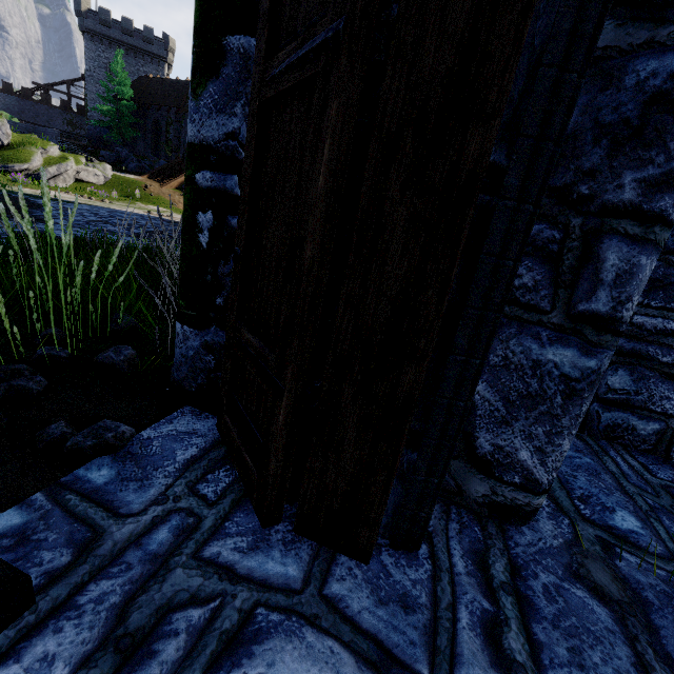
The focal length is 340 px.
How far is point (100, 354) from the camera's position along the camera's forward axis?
2609 mm

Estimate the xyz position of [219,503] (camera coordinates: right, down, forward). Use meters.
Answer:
(-0.55, 0.79, 1.59)

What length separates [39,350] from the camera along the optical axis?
2.44m

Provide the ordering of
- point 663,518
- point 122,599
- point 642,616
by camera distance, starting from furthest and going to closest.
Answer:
point 663,518 → point 642,616 → point 122,599

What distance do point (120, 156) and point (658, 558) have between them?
4073 cm

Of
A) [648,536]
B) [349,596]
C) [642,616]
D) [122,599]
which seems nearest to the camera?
[122,599]

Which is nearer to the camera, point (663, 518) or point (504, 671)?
point (504, 671)

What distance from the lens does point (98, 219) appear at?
10.4 metres

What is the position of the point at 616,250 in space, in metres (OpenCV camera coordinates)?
(1.17, -0.36, 1.41)

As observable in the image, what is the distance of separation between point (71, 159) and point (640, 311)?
2880 centimetres

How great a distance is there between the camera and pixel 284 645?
3.64 feet

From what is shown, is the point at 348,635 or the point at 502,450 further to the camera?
the point at 502,450

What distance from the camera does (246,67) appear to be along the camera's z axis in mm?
1678

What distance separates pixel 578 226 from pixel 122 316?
141 inches

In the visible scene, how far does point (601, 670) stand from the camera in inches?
48.2

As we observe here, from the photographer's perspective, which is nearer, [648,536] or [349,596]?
[349,596]

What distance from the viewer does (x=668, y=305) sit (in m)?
2.70

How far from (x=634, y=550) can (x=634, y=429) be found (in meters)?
1.56

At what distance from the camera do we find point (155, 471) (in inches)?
66.9

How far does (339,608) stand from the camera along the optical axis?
1.25 meters

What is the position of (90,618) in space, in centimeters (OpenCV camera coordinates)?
(-79, 90, 107)

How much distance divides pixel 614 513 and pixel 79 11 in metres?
69.7

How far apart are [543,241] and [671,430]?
2709mm
